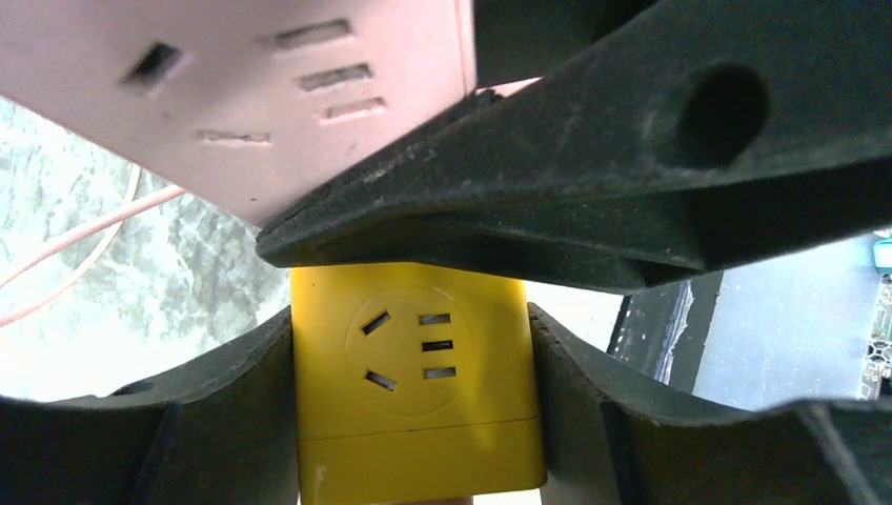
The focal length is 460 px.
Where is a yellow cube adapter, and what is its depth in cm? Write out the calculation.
Position in the image: (419, 430)
Edge pixels: (297, 387), (533, 375)
Span in pixels = √((533 - 297)² + (387 - 375)²) = 236 px
Physical span ≈ 5.7 cm
Depth = focal length × physical span / span in pixels = 460 × 5.7 / 236 = 11.1 cm
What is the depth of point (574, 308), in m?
0.35
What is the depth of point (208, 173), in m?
0.06
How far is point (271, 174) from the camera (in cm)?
6.5
